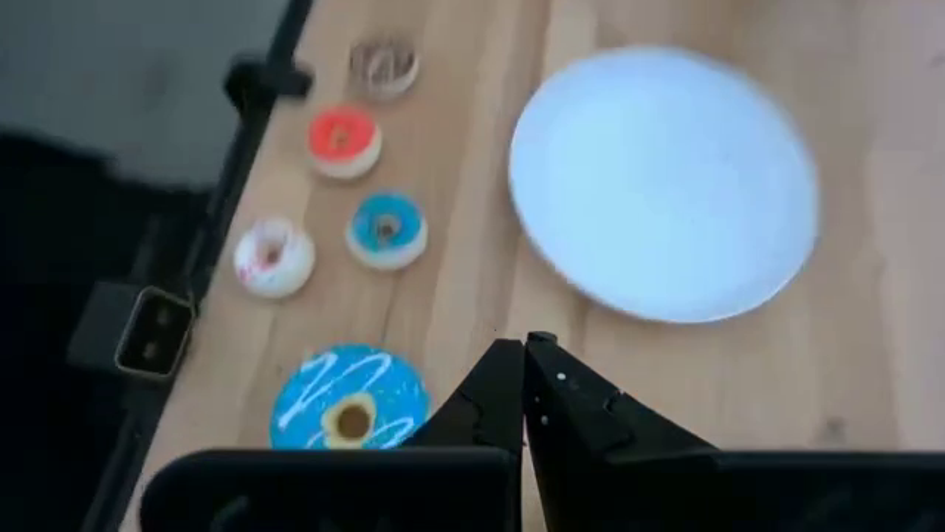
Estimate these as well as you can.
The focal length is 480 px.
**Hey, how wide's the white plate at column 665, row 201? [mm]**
189

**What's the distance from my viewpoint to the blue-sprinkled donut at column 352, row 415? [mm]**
238

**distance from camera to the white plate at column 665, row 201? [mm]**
303

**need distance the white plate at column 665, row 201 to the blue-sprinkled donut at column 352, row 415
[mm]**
225

